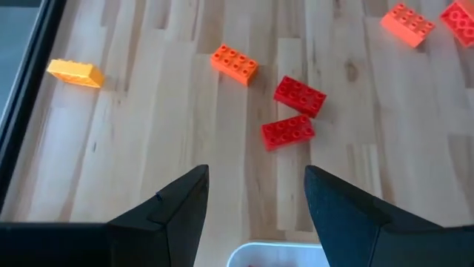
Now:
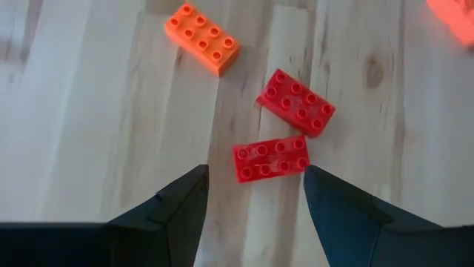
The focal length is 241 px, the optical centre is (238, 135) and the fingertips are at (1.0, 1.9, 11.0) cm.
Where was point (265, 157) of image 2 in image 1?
[283, 130]
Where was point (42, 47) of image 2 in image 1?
[137, 81]
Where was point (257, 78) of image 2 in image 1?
[272, 84]
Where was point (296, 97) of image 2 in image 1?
[299, 90]
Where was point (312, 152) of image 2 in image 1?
[316, 127]
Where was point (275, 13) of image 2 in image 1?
[279, 43]
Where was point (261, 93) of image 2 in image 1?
[275, 92]
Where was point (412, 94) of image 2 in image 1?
[381, 83]
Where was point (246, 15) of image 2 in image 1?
[260, 47]
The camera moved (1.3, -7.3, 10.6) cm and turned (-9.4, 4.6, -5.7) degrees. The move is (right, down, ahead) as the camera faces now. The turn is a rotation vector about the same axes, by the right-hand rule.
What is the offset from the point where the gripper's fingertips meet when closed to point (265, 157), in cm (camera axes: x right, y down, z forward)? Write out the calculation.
Match in image 1: (283, 130)
Lens distortion: small
With the camera's turn undone = (283, 130) rotated by (9.4, -4.6, 5.7) degrees = (266, 94)
Disparity in y = 94 - 157 = -63 px
Pixels from centre = 94 - 135 = -41 px
Depth = (focal length · move down - pixels from centre · move ahead) / disparity = (241 · (-7.3) - (-41) · 10.6) / (-63) = (-1759.3 - (-434.6)) / (-63) = -1324.7 / (-63) = 21.0 cm
Right of the camera = (x - centre x) · depth / focal length = (265 - 238) · 21.0 / 241 = 2.4 cm
Down from the camera = (y - centre y) · depth / focal length = (157 - 135) · 21.0 / 241 = 1.9 cm
From the fingertips = (right, down, depth) - fingertips = (2.4, 1.9, 21.0) - (1.0, 1.9, 11.0) = (1.4, 0.0, 10.0) cm
Between the fingers? no
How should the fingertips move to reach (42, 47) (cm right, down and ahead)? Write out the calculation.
Match in image 1: (137, 81)
Lens distortion: small
With the camera's turn undone = (137, 81) rotated by (9.4, -4.6, 5.7) degrees = (115, 22)
Disparity in x = 115 - 42 = 73 px
Pixels from centre = 115 - 238 = -123 px
Depth = (focal length · move right - pixels from centre · move ahead) / disparity = (241 · 1.3 - (-123) · 10.6) / 73 = (313.3 - (-1303.8)) / 73 = 1617.1 / 73 = 22.2 cm
Right of the camera ≈ -18.4 cm
Down from the camera ≈ -8.3 cm
From the fingertips = (right, down, depth) - fingertips = (-18.4, -8.3, 22.2) - (1.0, 1.9, 11.0) = (-19.4, -10.2, 11.2) cm
Between the fingers? no
